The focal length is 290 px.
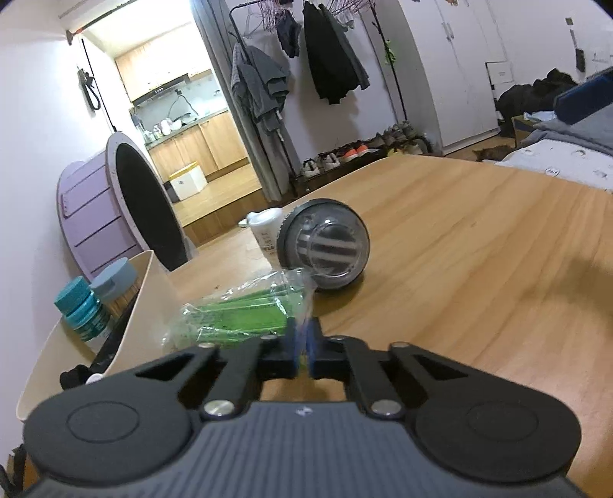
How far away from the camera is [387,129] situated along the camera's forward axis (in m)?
2.03

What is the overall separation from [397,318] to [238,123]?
1.90 m

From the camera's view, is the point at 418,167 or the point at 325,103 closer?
the point at 418,167

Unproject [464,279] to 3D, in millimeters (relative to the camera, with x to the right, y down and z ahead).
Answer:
(115, 17, 180)

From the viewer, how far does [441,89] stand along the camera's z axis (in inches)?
62.38

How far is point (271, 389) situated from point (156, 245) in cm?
159.9

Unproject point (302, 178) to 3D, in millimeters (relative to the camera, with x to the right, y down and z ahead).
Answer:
(-8, -512, 1830)

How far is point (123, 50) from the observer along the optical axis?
231.0 centimetres

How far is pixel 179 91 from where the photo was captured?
3050 mm

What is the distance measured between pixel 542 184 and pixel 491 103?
91.13 inches

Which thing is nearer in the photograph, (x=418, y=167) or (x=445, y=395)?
(x=445, y=395)

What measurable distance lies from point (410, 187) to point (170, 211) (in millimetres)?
1503

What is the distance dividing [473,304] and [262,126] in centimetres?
172.9

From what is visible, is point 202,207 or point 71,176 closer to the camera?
point 71,176

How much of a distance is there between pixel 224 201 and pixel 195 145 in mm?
1457

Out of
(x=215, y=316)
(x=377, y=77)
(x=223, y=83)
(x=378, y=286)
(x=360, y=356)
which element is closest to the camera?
(x=360, y=356)

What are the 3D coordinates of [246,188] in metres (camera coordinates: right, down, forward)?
(-0.461, -0.547, 2.213)

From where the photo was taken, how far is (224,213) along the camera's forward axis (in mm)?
2016

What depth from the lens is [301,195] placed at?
6.335 feet

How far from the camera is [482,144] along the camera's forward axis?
5.912ft

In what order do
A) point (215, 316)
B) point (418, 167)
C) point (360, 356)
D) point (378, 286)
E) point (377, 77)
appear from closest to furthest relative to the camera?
1. point (360, 356)
2. point (215, 316)
3. point (378, 286)
4. point (418, 167)
5. point (377, 77)

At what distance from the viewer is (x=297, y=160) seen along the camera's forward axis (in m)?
1.92

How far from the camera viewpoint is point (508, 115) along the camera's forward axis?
105.7 cm
